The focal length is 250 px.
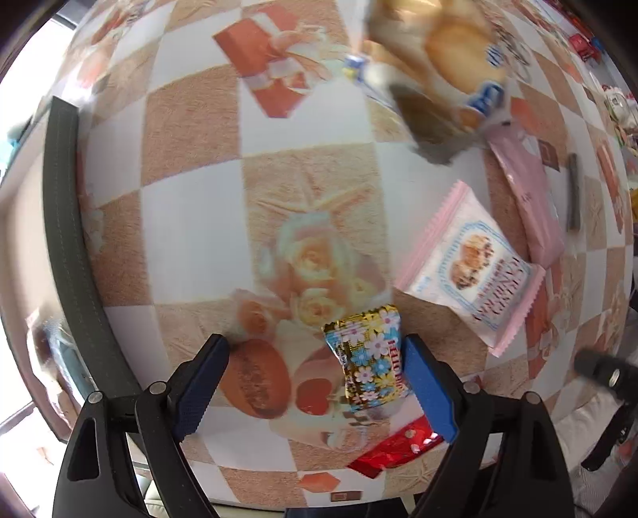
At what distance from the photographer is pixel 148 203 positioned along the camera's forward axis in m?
0.098

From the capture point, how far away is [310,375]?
0.349 feet

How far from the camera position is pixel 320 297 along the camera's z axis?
101mm

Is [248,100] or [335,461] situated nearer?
[248,100]

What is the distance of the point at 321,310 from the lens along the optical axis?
102mm

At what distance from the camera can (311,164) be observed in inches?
3.69

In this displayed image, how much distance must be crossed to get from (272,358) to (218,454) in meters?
0.092

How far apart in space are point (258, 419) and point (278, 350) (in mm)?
47

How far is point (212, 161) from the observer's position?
95 mm

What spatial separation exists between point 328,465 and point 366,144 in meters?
0.174

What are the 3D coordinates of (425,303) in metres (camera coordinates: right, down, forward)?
(0.049, 0.014, 0.099)

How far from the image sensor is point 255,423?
0.370ft

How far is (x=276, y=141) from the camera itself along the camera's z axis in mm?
93

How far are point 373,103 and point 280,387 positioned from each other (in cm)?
13.9

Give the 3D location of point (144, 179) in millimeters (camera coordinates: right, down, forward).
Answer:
(-86, -47, 96)

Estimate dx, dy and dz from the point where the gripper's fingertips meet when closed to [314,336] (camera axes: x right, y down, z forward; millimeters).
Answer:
(0, -7, -27)

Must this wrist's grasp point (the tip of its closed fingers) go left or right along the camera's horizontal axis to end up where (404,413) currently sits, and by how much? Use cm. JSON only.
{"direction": "right", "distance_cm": 4.8}

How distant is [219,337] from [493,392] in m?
0.156

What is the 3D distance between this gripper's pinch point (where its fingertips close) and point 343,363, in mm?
37

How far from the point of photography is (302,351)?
0.344ft

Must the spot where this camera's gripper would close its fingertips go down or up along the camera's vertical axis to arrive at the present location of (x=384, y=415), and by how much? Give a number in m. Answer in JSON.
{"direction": "down", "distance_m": 0.040}

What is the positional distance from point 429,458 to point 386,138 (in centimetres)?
19.0

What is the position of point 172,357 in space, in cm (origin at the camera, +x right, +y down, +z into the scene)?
(-7.6, 4.6, 10.9)
